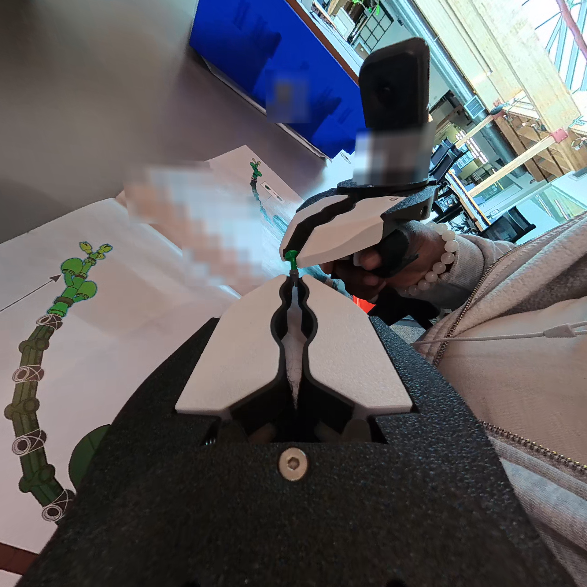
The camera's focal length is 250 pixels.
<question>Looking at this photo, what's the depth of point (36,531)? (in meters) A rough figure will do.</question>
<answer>0.08 m.</answer>
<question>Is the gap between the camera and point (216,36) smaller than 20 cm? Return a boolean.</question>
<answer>False</answer>
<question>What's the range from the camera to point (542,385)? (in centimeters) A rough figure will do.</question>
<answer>17 cm.</answer>
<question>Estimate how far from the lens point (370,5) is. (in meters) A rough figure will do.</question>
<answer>4.59 m.</answer>
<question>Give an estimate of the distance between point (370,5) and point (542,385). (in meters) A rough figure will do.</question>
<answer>7.12 m.</answer>
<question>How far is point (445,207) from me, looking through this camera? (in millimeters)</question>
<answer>3888 mm.</answer>
